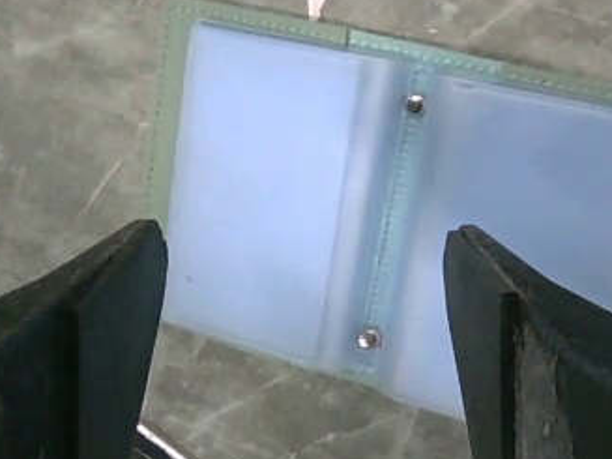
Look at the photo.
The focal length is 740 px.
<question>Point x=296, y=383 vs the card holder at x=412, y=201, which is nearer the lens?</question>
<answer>card holder at x=412, y=201</answer>
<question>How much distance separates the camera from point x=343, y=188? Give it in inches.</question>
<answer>8.3</answer>
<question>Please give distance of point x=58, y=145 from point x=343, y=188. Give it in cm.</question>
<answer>10.2</answer>
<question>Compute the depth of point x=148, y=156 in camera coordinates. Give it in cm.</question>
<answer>23.7</answer>
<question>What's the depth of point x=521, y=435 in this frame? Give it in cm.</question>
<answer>10.0</answer>
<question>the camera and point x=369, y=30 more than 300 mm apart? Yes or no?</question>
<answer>no</answer>
